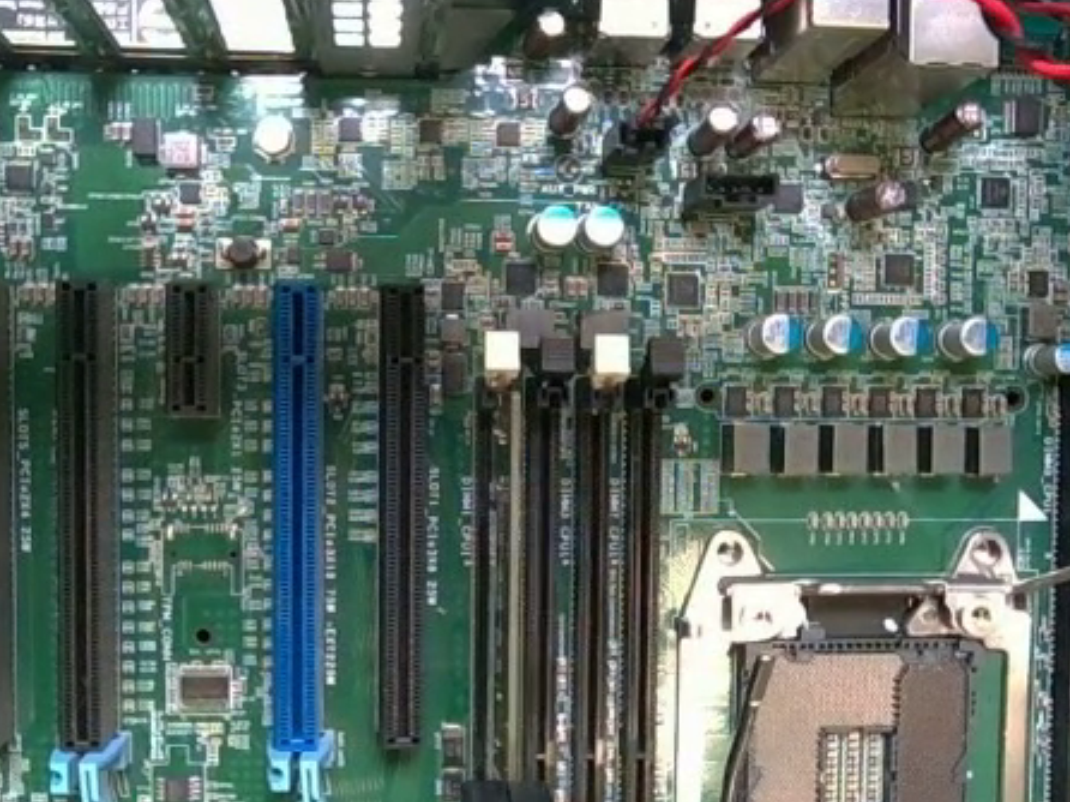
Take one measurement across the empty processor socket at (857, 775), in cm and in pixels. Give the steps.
True span ~ 4.9 cm
Edge pixels: (745, 774), (966, 777)
Span in pixels = sqrt((966 - 745)**2 + (777 - 774)**2) = 221 px
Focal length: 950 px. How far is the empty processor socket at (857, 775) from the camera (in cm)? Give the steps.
Depth = focal length * true span / span in pixels = 950 * 4.9 / 221 = 21.1 cm
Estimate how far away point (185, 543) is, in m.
0.19
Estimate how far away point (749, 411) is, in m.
0.20
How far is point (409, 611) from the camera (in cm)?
18.9
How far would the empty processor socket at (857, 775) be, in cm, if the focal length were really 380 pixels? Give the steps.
Depth = focal length * true span / span in pixels = 380 * 4.9 / 221 = 8.4 cm
